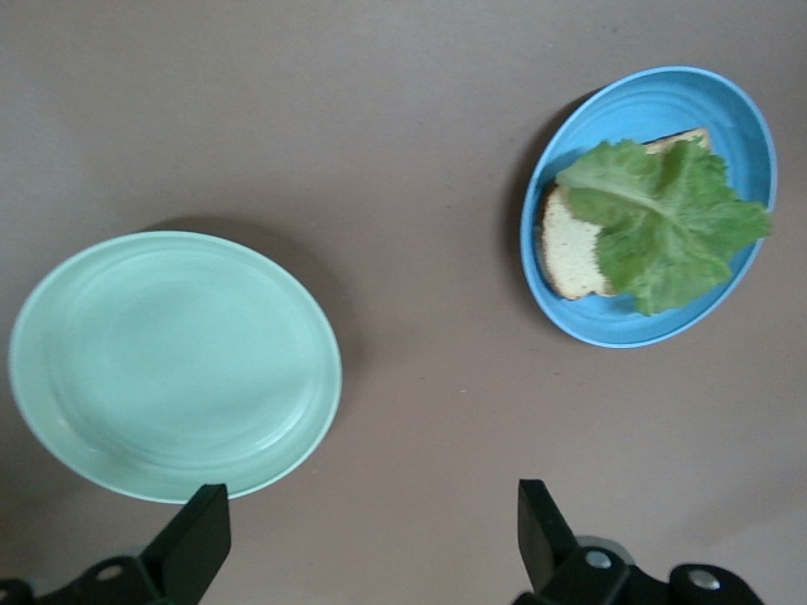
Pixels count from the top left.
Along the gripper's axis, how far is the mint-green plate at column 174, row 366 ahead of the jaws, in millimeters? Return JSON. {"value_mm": 170}
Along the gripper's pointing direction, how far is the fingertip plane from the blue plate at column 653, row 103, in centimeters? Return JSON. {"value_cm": 18.5}
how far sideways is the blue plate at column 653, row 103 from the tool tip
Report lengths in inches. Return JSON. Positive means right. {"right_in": 7.0}
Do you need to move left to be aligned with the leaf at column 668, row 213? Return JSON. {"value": false}
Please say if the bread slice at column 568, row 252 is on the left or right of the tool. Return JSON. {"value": "right"}
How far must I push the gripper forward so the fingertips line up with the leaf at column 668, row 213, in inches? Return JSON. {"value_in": 6.8}
